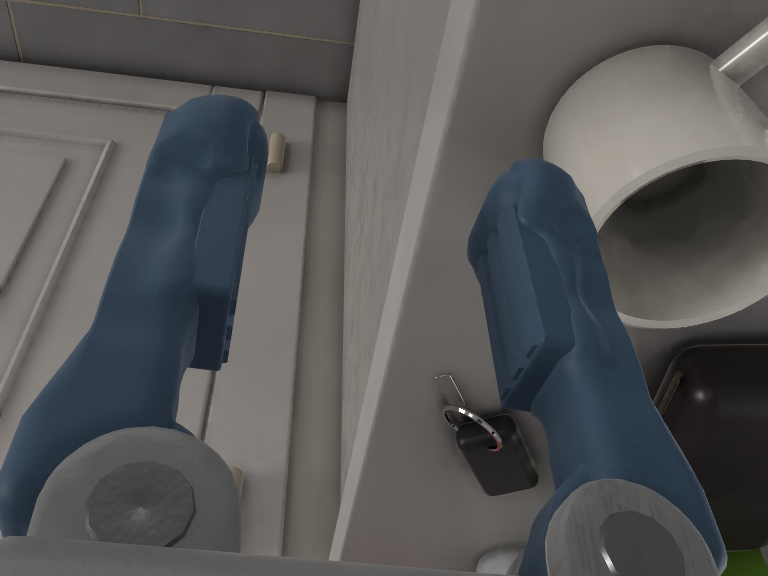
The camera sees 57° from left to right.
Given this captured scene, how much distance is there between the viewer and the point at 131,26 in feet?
3.743

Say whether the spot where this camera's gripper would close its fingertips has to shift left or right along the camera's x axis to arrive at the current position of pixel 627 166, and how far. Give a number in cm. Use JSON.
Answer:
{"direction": "right", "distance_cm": 6.6}

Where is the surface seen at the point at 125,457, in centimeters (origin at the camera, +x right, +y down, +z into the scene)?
(-2.4, 1.6, 6.6)

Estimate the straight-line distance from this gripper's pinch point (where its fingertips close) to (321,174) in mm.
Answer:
986

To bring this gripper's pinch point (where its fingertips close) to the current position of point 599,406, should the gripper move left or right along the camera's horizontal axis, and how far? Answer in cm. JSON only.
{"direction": "right", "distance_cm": 2.9}

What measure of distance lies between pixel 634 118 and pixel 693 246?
2.46 inches

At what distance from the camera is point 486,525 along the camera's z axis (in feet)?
1.461

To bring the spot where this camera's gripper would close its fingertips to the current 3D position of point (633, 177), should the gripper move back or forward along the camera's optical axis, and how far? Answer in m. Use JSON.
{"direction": "forward", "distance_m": 0.059}

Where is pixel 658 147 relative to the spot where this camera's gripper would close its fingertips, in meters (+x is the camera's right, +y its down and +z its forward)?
(0.072, -0.019, 0.060)

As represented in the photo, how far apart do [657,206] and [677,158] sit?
81mm

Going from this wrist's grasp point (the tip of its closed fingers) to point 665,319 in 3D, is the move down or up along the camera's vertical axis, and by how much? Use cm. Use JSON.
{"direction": "down", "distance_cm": 2.7}

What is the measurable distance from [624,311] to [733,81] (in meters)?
0.075

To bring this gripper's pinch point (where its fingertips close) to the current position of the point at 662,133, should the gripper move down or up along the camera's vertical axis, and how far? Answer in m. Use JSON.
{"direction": "up", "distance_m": 0.023}

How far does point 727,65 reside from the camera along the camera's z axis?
0.684 ft

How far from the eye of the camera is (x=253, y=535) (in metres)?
0.661

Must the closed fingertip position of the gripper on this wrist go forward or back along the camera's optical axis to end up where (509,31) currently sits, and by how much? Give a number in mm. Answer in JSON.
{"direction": "forward", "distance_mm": 95}

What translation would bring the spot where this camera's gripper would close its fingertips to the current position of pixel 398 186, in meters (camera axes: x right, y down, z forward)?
(0.012, -0.051, 0.355)

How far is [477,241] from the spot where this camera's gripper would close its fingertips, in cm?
2.0

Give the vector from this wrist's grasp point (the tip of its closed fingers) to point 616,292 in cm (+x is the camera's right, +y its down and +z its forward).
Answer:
(7.5, 1.9, 10.1)

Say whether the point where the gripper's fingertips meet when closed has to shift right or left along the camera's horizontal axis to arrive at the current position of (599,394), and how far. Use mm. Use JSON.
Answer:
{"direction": "right", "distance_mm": 29}
